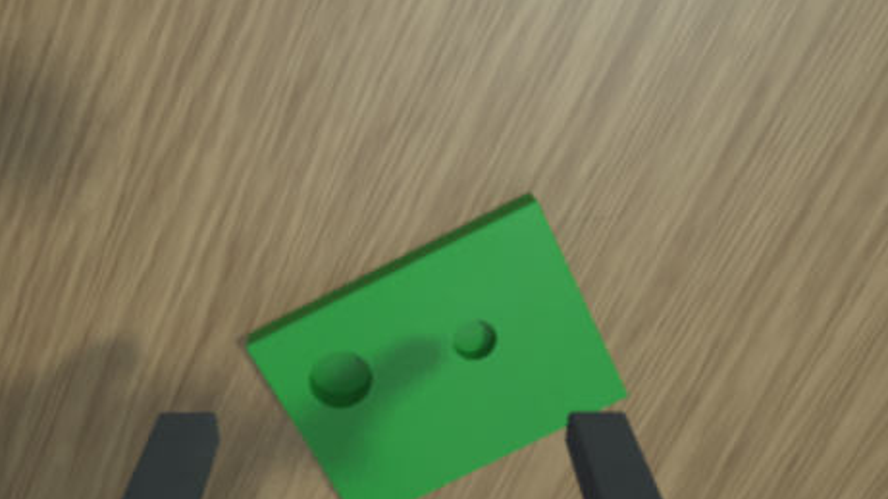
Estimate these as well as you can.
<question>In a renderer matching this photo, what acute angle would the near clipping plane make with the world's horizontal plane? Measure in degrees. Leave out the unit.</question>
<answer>21</answer>
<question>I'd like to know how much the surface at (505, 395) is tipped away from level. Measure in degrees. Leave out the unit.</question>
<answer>0</answer>
